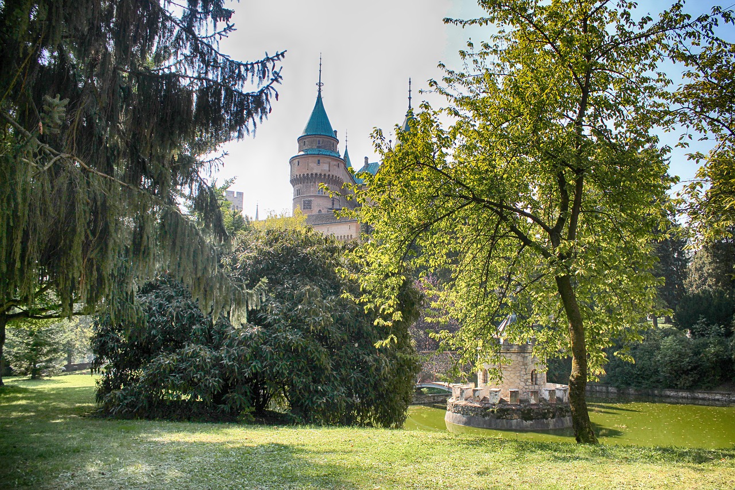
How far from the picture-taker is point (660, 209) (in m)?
8.30

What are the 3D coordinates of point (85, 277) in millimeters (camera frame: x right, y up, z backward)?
(-2860, -327, -4816)

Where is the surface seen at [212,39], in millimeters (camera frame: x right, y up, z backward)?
(-1923, 2555, -5895)

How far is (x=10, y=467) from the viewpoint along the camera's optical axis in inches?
198

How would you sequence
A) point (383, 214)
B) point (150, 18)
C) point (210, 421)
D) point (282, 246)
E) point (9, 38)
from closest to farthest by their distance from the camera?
1. point (9, 38)
2. point (150, 18)
3. point (383, 214)
4. point (210, 421)
5. point (282, 246)

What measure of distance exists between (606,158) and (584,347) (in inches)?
128

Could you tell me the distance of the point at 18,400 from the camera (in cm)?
1296

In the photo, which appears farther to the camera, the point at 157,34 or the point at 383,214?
the point at 383,214

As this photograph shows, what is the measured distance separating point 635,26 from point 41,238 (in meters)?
9.26

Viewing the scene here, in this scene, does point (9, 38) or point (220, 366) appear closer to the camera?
point (9, 38)

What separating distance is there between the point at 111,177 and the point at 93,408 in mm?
9744

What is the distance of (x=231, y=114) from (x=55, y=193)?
2.12 m

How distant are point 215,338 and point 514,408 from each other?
1215cm

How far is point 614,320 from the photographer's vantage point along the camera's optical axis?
27.4 ft

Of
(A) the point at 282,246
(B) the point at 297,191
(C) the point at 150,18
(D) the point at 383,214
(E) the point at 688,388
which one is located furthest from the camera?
(B) the point at 297,191

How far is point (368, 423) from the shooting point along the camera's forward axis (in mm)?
11609

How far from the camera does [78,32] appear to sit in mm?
4637

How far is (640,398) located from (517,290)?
72.9 feet

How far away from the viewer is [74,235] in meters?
4.37

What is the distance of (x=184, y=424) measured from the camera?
30.6 ft

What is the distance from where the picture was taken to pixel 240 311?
6945 millimetres

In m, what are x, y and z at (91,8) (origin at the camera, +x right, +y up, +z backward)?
(-2.55, 2.18, -4.38)

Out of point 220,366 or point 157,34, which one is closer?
point 157,34
